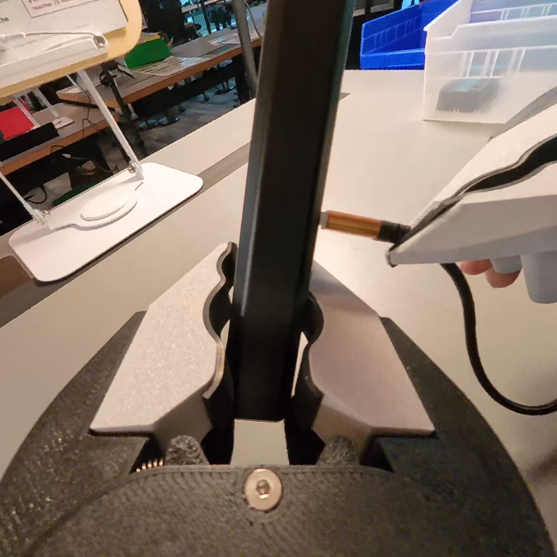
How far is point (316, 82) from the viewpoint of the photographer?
0.084m

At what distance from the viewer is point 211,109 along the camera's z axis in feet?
11.387

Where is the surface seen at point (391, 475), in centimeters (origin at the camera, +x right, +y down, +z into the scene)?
(1.9, 3.3, 5.3)

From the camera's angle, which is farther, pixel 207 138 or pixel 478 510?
pixel 207 138

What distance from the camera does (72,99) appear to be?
5.317ft

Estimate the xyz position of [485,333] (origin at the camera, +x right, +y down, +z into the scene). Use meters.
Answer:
(0.132, 0.035, 0.204)

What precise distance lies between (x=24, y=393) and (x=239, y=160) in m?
0.364

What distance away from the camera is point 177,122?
11.109 feet

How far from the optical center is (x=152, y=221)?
0.358 m

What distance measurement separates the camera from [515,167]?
10.7 cm

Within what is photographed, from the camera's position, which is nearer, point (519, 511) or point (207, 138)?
point (519, 511)

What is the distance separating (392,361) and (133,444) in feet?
0.205

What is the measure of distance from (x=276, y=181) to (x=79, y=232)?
0.369 m

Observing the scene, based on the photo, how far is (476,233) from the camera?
0.320ft

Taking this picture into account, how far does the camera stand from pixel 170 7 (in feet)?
10.242

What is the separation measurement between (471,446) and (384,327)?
0.113 feet

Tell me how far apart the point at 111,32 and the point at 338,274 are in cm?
39.2

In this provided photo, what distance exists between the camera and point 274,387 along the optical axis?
0.099m

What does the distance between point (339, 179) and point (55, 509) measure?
0.367 m

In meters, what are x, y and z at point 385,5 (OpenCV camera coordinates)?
(0.511, -1.320, 1.531)
